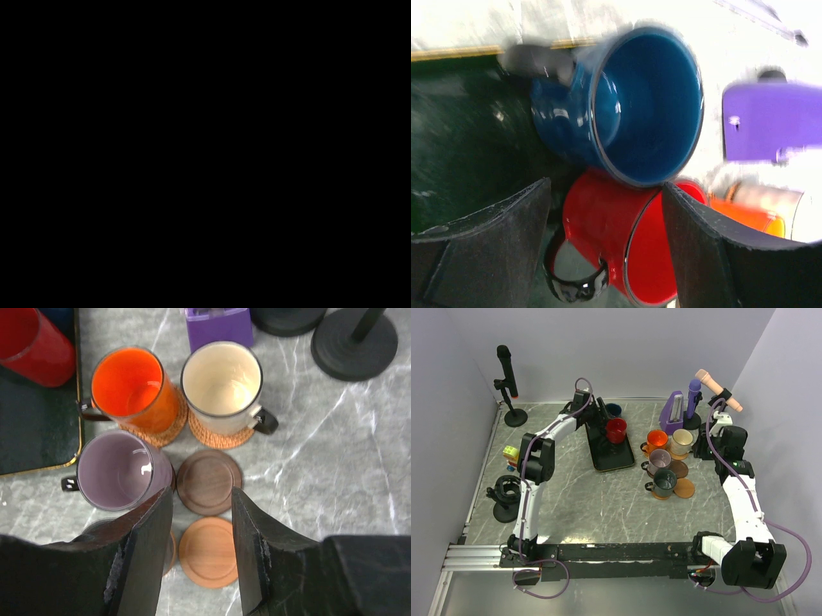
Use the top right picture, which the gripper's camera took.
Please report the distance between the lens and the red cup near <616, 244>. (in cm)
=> 14.4
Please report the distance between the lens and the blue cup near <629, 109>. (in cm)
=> 20.4
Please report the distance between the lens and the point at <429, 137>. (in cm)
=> 14.7
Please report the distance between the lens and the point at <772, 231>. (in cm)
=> 30.3
